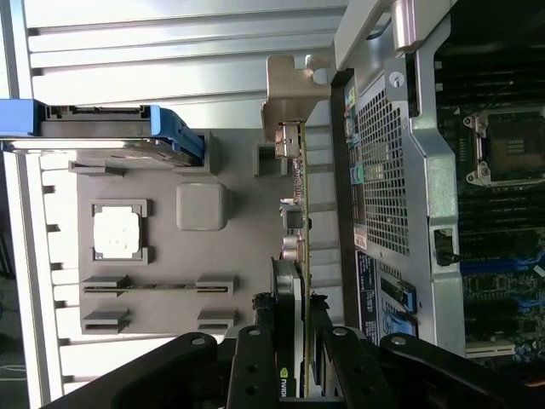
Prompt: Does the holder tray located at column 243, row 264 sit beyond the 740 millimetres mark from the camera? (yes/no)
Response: no

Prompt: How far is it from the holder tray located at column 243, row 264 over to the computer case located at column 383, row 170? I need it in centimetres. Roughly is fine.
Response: roughly 17 centimetres

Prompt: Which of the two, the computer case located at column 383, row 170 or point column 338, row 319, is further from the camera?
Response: point column 338, row 319

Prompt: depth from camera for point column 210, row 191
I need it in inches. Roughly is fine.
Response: roughly 8 inches

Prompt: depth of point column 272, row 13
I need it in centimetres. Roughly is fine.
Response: roughly 34 centimetres

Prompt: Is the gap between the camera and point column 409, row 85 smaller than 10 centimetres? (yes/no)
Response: no

